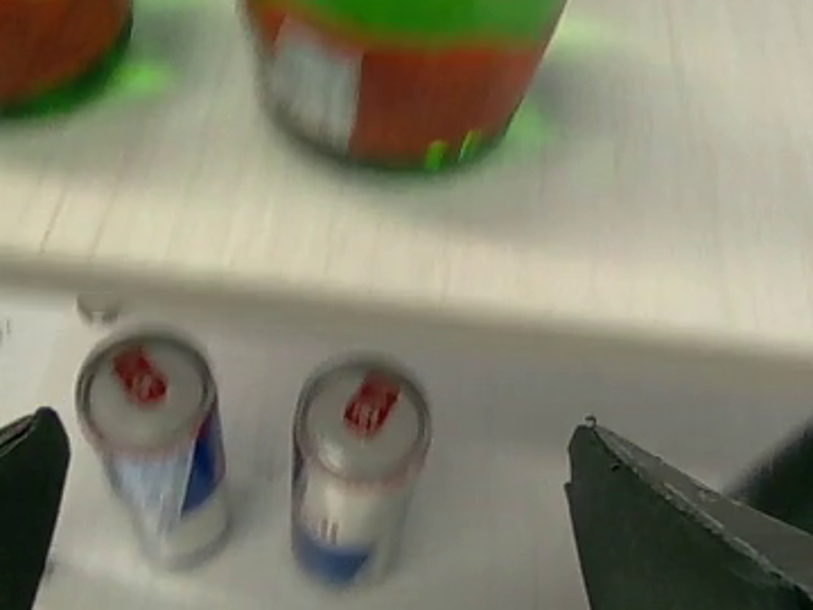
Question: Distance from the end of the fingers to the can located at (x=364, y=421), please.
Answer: I'd put it at 7.1 inches.

